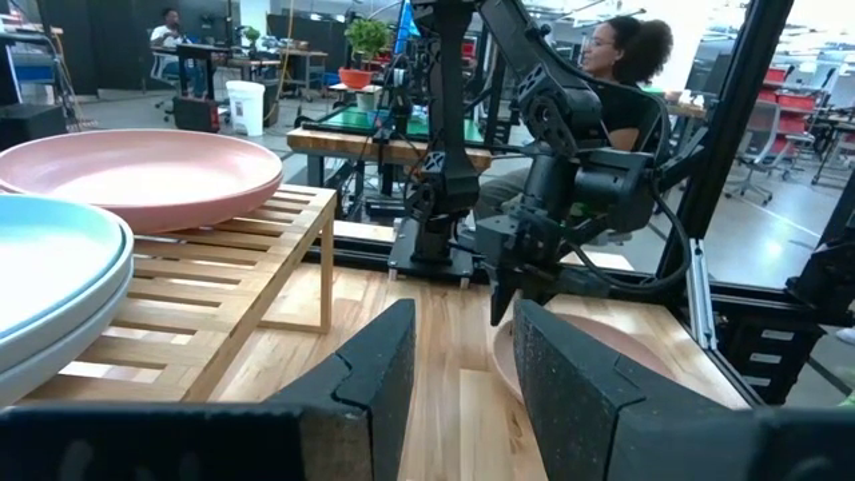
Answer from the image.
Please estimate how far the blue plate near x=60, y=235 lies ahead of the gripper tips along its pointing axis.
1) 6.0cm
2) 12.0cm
2
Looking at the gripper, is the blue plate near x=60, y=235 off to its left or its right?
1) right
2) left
2
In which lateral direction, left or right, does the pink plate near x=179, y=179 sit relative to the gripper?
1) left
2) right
1
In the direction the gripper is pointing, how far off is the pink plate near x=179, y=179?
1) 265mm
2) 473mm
1
